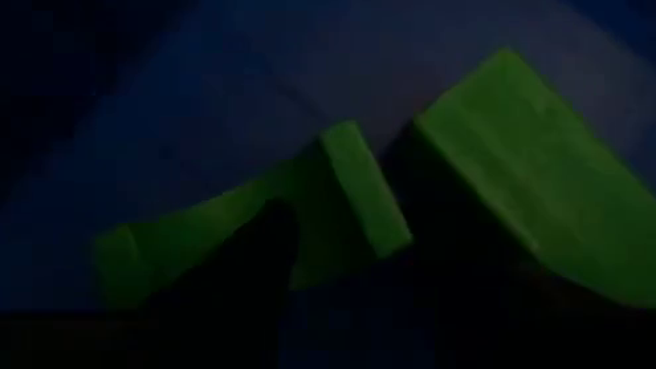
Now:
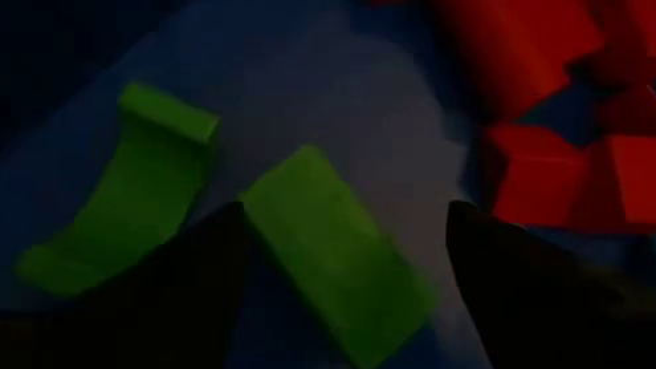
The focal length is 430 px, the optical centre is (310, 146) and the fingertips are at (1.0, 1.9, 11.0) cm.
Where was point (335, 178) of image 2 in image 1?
[544, 89]
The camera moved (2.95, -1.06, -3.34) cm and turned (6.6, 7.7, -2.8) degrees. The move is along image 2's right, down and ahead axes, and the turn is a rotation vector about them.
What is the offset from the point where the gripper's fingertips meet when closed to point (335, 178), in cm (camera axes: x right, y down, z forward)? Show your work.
Match in image 1: (544, 89)
Lens distortion: small
Corrected for the turn = (544, 89) rotated by (-6.6, -7.7, 2.8) degrees = (474, 150)
Shift in x = 474 - 335 = 139 px
Pixels from centre = 474 - 310 = 164 px
Depth = (focal length * move right - pixels from centre * move ahead) / shift = (430 * 2.95 - 164 * (-3.34)) / 139 = (1268.5 - (-547.76)) / 139 = 1816.26 / 139 = 13.1 cm
Right of the camera = (x - centre x) * depth / focal length = (335 - 310) * 13.1 / 430 = 0.8 cm
Down from the camera = (y - centre y) * depth / focal length = (178 - 146) * 13.1 / 430 = 1.0 cm
Offset = (right, down, depth) - fingertips = (0.8, 1.0, 13.1) - (1.0, 1.9, 11.0) = (-0.2, -0.9, 2.1) cm
Between the fingers? no
